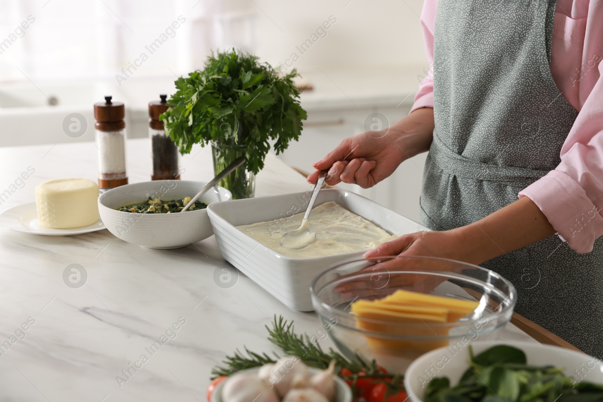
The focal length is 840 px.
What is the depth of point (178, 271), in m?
1.174
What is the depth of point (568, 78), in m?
1.172
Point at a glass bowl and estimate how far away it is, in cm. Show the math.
Position in the image: (412, 280)
Opposite edges: (314, 308), (515, 301)
Span in pixels = √((515 − 314)² + (308 − 301)²) = 201 px
Actual span ≈ 22.4 cm
Depth = focal length × actual span / span in pixels = 840 × 22.4 / 201 = 93.6 cm
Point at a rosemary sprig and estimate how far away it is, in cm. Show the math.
Position in the image: (295, 349)
Opposite edges: (226, 356), (391, 376)
Span in pixels = √((391 − 226)² + (376 − 356)²) = 166 px
Actual span ≈ 18.1 cm
Depth = focal length × actual span / span in pixels = 840 × 18.1 / 166 = 91.6 cm
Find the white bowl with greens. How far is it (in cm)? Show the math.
Position in the image: (158, 214)
Opposite edges: (101, 214), (231, 197)
Span in pixels = √((231 − 101)² + (214 − 197)²) = 131 px
Actual span ≈ 19.0 cm
Depth = focal length × actual span / span in pixels = 840 × 19.0 / 131 = 121.8 cm
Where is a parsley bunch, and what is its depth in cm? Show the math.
Position in the image: (236, 108)
Opposite edges: (168, 105), (304, 110)
Span in pixels = √((304 − 168)² + (110 − 105)²) = 136 px
Actual span ≈ 21.3 cm
Depth = focal length × actual span / span in pixels = 840 × 21.3 / 136 = 131.6 cm
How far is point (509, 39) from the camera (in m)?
1.198
